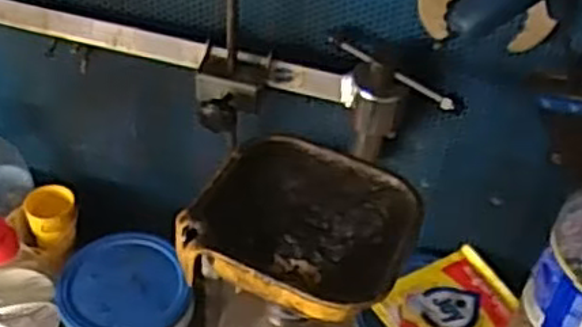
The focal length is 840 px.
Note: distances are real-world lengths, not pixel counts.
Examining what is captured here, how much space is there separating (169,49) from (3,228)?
172 mm

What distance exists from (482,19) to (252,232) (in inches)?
5.82

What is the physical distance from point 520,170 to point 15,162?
0.391 m

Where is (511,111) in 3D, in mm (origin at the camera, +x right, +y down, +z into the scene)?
(140, -32, 562)

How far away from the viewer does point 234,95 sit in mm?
546

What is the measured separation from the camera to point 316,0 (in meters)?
0.541

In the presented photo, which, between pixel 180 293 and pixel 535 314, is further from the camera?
pixel 180 293

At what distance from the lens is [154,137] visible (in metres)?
0.661

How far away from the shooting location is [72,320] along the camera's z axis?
1.956 ft

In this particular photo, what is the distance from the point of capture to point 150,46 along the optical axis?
564mm

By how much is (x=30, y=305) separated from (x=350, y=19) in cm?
31.6

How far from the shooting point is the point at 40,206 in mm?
664

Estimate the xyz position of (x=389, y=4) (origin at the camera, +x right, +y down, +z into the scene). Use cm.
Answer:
(5.9, -9.6, 53.4)

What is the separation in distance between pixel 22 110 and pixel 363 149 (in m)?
0.277

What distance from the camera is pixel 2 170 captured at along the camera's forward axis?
2.215ft

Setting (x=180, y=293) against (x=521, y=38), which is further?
(x=180, y=293)

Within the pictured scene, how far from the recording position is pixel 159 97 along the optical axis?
2.100ft

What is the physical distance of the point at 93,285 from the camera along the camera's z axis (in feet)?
2.024

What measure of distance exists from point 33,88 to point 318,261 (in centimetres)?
33.4

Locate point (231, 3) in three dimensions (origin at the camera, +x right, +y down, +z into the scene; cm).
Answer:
(-3.5, -9.3, 49.9)
